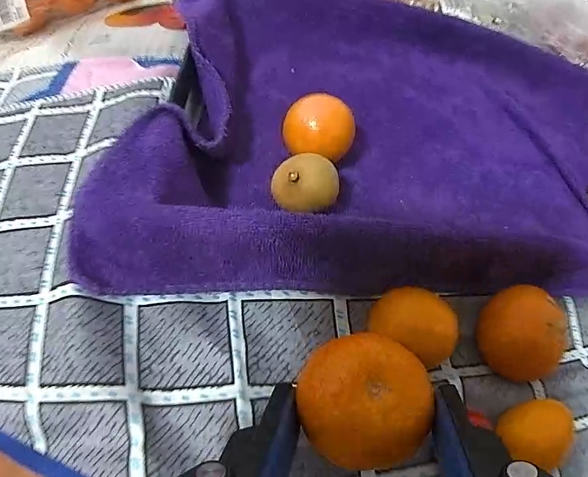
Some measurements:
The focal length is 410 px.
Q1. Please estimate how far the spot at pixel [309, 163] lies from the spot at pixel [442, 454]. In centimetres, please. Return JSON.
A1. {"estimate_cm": 11.6}

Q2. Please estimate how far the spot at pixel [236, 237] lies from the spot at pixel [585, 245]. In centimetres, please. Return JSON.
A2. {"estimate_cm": 15.4}

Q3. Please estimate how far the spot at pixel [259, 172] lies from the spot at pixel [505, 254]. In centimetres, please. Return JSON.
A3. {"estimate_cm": 11.4}

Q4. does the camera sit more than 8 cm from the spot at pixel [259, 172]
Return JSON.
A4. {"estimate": true}

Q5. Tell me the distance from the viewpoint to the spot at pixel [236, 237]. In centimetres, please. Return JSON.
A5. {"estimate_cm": 13.6}

